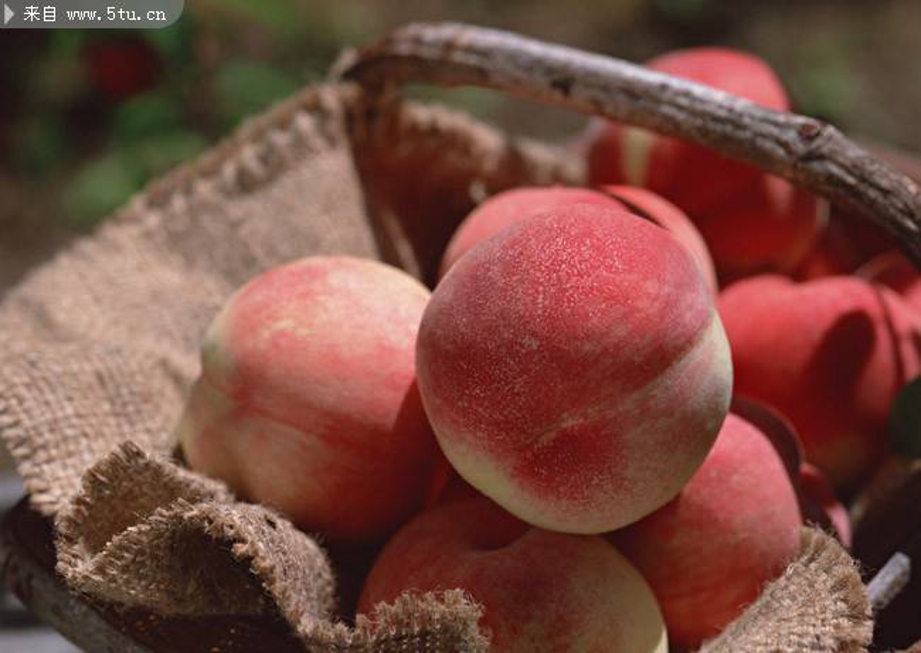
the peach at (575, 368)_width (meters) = 0.078
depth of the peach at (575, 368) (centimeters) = 38.4
